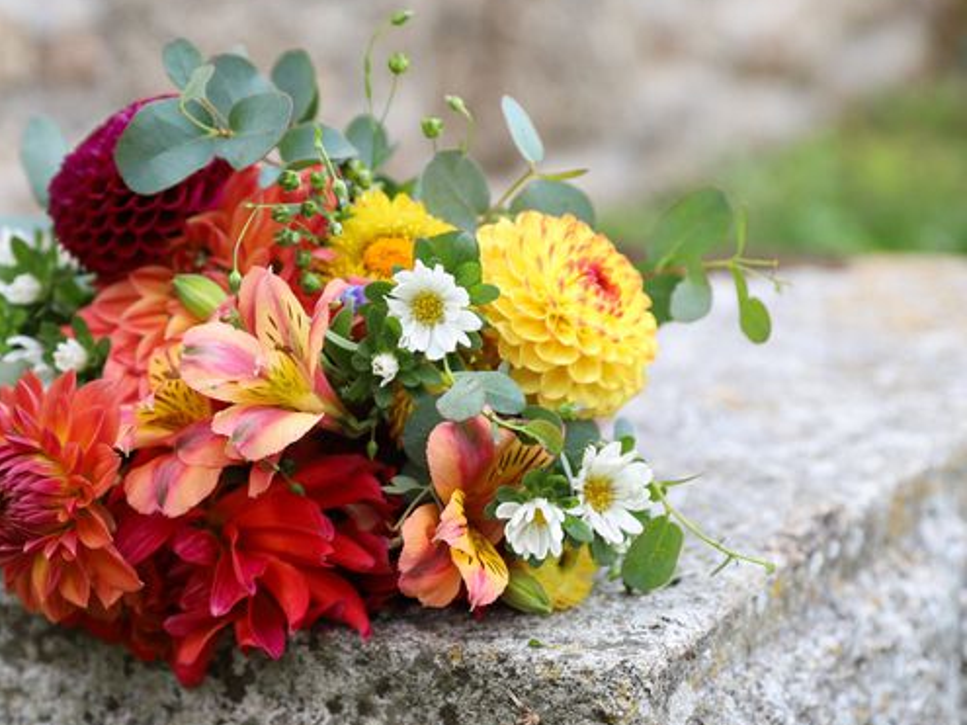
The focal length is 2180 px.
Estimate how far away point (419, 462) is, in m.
0.713
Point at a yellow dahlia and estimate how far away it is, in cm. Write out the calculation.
Location: (567, 311)
Edges: (512, 217), (620, 405)
Size in pixels = √((620 - 512)² + (405 - 217)²) = 217 px
Actual size ≈ 7.1 cm
Depth = focal length · actual size / size in pixels = 2180 · 7.1 / 217 = 71.3 cm
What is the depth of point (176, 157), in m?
0.746
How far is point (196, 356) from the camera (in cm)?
69.8
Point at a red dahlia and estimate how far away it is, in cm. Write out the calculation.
Location: (120, 210)
Edges: (51, 213), (219, 188)
Size in pixels = √((219 - 51)² + (213 - 188)²) = 170 px
Actual size ≈ 6.1 cm
Depth = focal length · actual size / size in pixels = 2180 · 6.1 / 170 = 78.2 cm
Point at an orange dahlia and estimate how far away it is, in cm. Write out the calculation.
Location: (47, 493)
Edges: (32, 372), (63, 620)
Size in pixels = √((63 - 32)² + (620 - 372)²) = 250 px
Actual size ≈ 8.2 cm
Depth = focal length · actual size / size in pixels = 2180 · 8.2 / 250 = 71.5 cm
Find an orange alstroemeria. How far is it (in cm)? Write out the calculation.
Location: (264, 368)
Edges: (262, 460), (264, 268)
Size in pixels = √((264 - 262)² + (460 - 268)²) = 192 px
Actual size ≈ 6.2 cm
Depth = focal length · actual size / size in pixels = 2180 · 6.2 / 192 = 70.4 cm
